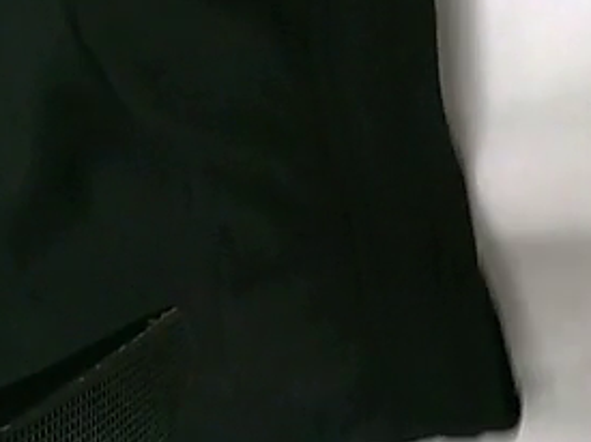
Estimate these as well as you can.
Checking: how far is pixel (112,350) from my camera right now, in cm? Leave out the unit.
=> 12.5
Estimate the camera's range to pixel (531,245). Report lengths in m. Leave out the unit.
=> 0.239
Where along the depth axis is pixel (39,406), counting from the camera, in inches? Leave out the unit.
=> 4.1
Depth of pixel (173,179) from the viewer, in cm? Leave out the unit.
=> 27.4
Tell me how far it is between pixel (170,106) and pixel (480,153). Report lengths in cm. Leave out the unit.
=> 9.1
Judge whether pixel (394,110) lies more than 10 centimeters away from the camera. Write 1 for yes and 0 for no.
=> 1
